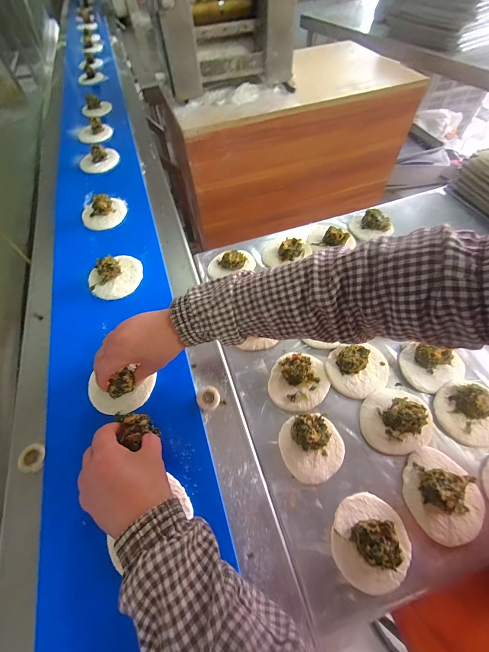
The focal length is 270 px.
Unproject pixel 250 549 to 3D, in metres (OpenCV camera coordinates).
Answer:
(0.006, 0.239, 0.285)

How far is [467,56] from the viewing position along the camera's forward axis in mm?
1216

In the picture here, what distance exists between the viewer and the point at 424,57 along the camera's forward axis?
115.7 centimetres

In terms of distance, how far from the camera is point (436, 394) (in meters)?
0.40

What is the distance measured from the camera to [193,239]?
160.7 cm

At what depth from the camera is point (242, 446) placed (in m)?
0.34

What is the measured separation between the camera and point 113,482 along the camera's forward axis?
0.803 ft

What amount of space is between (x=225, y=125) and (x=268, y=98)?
202 millimetres

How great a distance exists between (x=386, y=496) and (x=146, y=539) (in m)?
0.29

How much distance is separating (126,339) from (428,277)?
0.30 m

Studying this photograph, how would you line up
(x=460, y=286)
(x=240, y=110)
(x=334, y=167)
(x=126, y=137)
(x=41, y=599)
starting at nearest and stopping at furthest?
(x=460, y=286) < (x=41, y=599) < (x=126, y=137) < (x=240, y=110) < (x=334, y=167)

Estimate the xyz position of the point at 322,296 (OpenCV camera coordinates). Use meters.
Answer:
(0.074, -0.028, 0.252)

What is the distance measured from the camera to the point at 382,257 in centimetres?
22.8

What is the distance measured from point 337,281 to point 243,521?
280 mm

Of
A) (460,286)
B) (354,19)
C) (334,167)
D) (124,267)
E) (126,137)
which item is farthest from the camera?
(354,19)

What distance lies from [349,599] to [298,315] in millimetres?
311

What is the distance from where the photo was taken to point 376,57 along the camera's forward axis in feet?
3.60

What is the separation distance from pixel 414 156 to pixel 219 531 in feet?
6.77

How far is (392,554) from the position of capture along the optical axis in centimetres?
28.4

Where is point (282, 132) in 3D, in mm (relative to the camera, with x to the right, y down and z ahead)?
(126, -645, 888)

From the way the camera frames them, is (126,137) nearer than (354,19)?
Yes

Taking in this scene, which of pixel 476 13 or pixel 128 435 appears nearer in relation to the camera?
pixel 128 435

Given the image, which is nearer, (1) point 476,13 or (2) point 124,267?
(2) point 124,267
